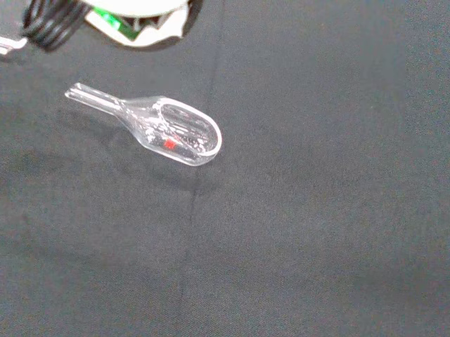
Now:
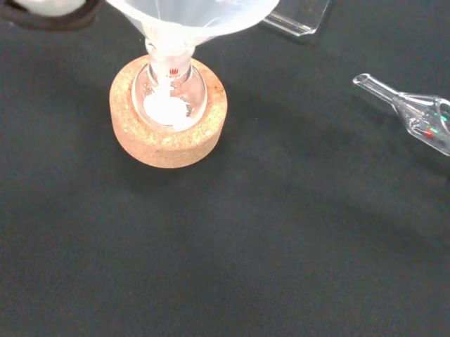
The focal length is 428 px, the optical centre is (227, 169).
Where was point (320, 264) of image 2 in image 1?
out of view
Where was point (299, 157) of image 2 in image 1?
out of view
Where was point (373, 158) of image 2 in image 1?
[93, 182]
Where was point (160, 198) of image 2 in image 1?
out of view
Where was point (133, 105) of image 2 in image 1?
out of view
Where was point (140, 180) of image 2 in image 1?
out of view
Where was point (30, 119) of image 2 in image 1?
out of view
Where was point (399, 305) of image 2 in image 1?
out of view
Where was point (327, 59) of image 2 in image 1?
[41, 74]
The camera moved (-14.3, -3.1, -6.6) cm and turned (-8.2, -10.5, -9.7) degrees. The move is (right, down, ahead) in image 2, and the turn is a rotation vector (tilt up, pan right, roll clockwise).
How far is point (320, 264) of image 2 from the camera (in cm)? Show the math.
Same point in image 1: out of view, so can't triangulate
Estimated depth ≈ 29.0 cm
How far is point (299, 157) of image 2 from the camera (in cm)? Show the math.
Same point in image 1: out of view, so can't triangulate
Estimated depth ≈ 32.4 cm
